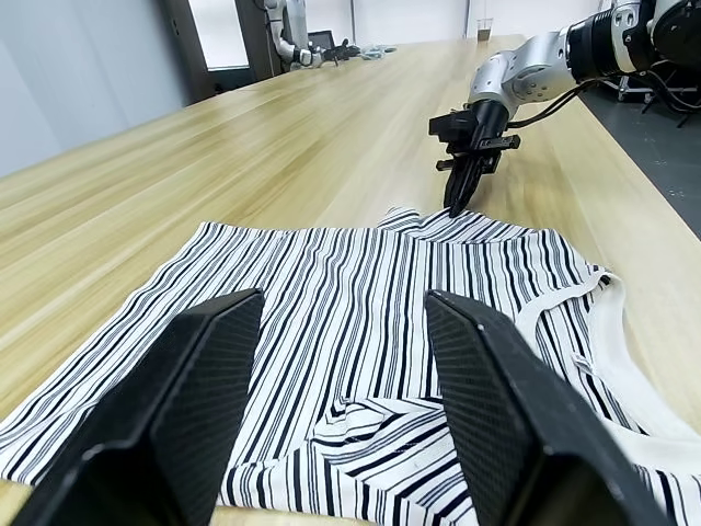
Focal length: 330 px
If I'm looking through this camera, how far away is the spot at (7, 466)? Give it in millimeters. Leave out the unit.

202

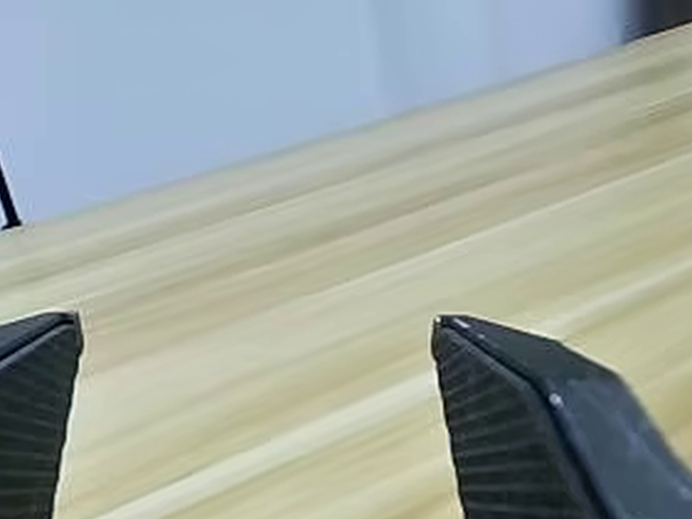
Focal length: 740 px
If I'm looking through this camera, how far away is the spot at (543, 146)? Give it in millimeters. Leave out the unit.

686

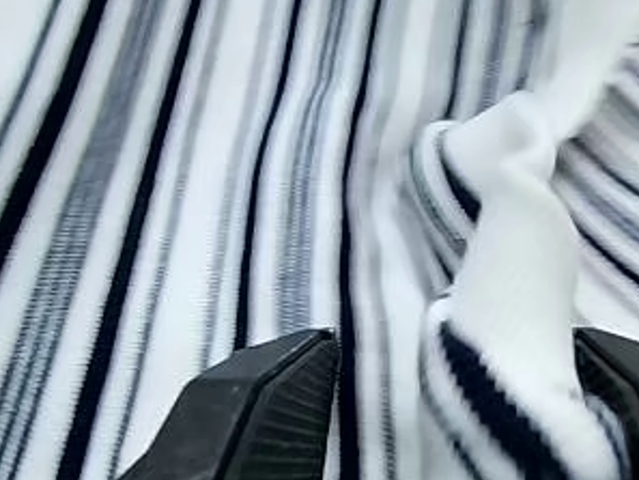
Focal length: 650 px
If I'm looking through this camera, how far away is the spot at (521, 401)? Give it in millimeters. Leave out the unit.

66

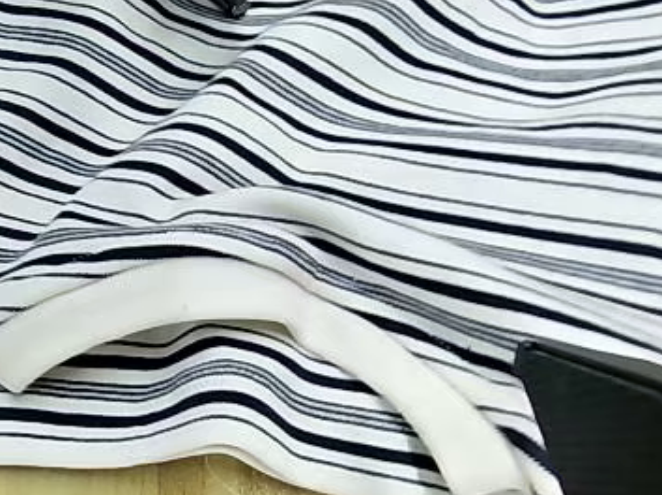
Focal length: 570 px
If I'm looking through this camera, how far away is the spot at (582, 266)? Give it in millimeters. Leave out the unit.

176

